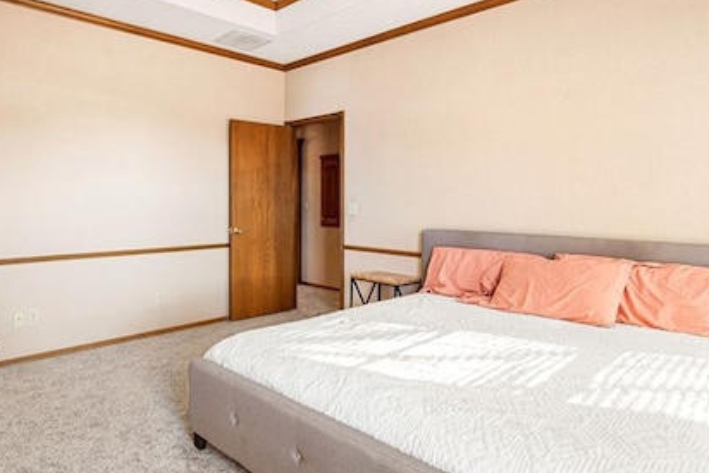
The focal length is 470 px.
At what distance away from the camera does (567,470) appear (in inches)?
53.0

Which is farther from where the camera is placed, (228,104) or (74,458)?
(228,104)

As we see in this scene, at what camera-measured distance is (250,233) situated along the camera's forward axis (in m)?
5.01

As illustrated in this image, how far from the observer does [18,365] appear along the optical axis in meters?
3.37

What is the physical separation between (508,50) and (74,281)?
385cm

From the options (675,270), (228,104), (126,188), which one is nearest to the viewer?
(675,270)

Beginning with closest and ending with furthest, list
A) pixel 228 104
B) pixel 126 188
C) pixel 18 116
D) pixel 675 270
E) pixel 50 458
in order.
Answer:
pixel 50 458 → pixel 675 270 → pixel 18 116 → pixel 126 188 → pixel 228 104

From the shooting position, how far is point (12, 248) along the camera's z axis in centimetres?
334

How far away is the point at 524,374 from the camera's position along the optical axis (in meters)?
1.99

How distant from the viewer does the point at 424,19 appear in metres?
3.94

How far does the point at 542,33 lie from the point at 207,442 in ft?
11.0

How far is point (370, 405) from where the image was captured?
5.66 ft

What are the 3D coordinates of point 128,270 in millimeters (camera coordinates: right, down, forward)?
(-2021, 300, 4035)

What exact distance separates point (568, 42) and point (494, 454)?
285 centimetres

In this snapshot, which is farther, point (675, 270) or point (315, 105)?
point (315, 105)

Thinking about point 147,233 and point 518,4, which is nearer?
point 518,4

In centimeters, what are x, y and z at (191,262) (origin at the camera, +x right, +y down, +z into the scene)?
(-162, 25, 454)

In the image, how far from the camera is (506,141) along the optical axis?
3.59 m

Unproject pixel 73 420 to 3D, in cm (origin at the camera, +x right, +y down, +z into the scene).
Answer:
(-162, 105, 263)

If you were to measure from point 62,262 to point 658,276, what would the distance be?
410cm

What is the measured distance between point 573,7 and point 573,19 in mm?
80

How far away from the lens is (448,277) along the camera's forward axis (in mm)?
3600

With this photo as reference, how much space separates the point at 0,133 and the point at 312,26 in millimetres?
2621
